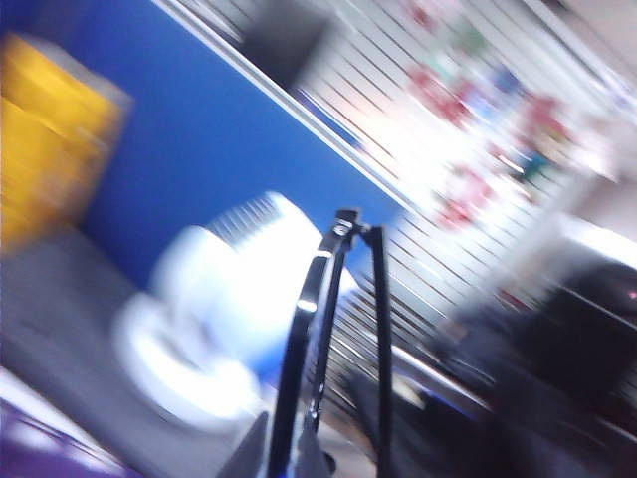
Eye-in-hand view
Between the surface at (x=122, y=140) and the surface at (x=350, y=132), the more distant from the lens is the surface at (x=350, y=132).
Weighing the surface at (x=348, y=74) against the surface at (x=46, y=79) for camera distance, the nearer is the surface at (x=46, y=79).
The surface at (x=472, y=267) is at a depth of 1.83 m.
Out of the surface at (x=458, y=94) and the surface at (x=63, y=198), the one further from the camera is the surface at (x=458, y=94).
A straight line from the surface at (x=350, y=132) to the surface at (x=46, y=79) would be 1.28 m long.
A string stretched from the surface at (x=458, y=94) to the surface at (x=122, y=140) would measure 1.34 m.
